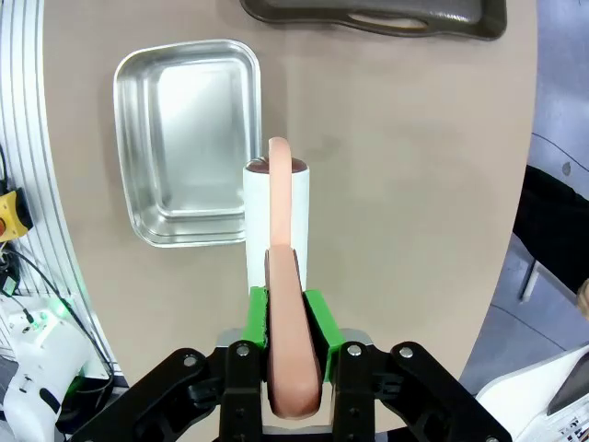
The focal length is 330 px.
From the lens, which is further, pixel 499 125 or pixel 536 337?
pixel 536 337

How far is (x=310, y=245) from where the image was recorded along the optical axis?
1.280 feet

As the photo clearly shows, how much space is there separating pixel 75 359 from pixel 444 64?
0.809 metres

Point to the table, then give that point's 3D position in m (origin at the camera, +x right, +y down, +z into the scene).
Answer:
[413, 184], at (0.138, -0.049, 0.374)

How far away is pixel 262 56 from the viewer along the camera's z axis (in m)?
0.300

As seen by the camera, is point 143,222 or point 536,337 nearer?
point 143,222

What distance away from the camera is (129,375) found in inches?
17.80

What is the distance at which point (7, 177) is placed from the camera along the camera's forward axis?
44.2 cm

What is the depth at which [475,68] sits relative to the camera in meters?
0.321

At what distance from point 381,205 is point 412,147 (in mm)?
77

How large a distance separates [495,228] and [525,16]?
300 mm

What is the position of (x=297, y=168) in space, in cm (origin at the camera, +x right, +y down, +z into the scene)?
(0.1, -3.7, 21.4)

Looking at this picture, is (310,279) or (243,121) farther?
(310,279)

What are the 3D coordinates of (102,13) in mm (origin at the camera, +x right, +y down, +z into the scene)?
(-201, -222, 256)

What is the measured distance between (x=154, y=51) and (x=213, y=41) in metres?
0.053

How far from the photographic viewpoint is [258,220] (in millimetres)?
214

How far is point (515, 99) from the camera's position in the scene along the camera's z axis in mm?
340

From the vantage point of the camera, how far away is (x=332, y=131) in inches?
13.35
